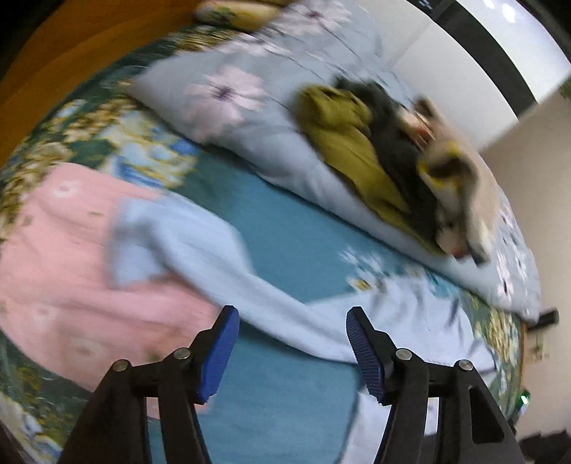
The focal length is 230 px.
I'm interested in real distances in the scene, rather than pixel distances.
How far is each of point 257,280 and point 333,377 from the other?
0.562 ft

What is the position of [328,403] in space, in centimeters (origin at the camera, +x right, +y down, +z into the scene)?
(5.4, 21.9, 22.0)

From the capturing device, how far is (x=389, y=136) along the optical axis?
319 mm

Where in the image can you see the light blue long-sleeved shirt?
(221, 264)

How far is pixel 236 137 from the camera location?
0.303 metres

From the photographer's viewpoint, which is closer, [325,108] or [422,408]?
[422,408]

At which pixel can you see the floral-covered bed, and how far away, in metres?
(287,220), 0.329 metres

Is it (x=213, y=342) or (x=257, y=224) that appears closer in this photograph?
(x=213, y=342)

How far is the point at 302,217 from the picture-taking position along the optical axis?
34.2 centimetres

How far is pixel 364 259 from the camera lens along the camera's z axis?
0.355m

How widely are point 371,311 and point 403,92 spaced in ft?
3.052

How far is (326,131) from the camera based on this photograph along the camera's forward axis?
321mm

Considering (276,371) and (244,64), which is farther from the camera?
(244,64)

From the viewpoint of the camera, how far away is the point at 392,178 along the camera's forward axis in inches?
13.09

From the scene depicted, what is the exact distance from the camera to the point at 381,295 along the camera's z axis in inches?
12.89

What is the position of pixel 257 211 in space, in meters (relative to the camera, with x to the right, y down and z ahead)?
(-0.041, -0.030, 0.317)

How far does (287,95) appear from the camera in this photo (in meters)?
0.337

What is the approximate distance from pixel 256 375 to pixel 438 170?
1.187 feet

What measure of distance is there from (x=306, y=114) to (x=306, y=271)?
24.5cm
